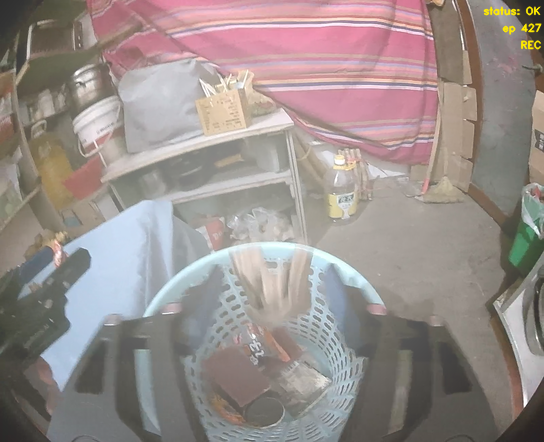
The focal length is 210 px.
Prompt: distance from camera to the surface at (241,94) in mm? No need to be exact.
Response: Roughly 561 mm.

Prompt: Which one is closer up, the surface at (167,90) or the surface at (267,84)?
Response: The surface at (167,90) is closer to the camera.

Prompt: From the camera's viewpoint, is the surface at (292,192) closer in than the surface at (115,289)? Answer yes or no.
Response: No

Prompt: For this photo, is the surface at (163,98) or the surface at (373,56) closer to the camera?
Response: Closer: the surface at (163,98)

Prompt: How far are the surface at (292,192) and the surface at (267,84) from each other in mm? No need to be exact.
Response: I get 506 mm.

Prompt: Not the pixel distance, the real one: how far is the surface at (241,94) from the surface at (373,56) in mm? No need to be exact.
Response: Close to 716 mm.

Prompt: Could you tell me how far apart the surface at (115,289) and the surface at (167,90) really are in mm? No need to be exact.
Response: 649 mm

